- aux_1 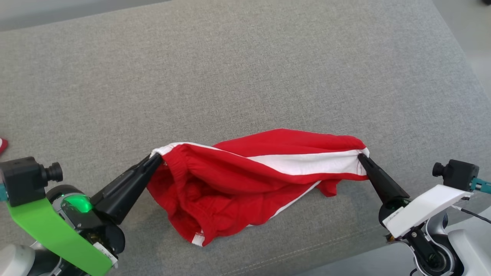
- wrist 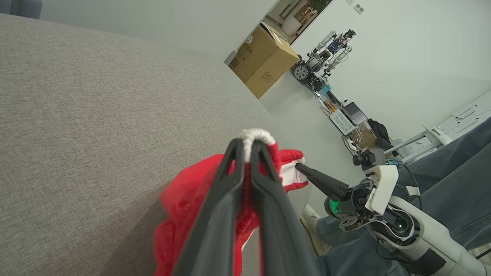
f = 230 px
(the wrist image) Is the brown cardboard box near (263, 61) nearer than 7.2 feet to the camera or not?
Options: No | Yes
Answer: Yes
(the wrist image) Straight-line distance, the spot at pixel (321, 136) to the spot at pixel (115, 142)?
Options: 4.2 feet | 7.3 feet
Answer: 7.3 feet
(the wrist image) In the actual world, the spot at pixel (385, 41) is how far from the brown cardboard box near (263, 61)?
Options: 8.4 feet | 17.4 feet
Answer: 8.4 feet
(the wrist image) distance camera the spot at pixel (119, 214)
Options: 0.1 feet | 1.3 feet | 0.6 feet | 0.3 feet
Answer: 0.6 feet
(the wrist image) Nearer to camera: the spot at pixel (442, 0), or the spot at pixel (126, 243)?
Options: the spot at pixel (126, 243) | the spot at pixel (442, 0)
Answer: the spot at pixel (126, 243)
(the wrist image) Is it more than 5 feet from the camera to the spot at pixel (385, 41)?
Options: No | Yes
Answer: Yes
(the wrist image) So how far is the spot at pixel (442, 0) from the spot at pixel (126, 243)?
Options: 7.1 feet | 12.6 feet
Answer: 12.6 feet
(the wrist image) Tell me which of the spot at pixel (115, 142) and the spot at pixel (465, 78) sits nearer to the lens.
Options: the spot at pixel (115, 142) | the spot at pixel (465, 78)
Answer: the spot at pixel (115, 142)
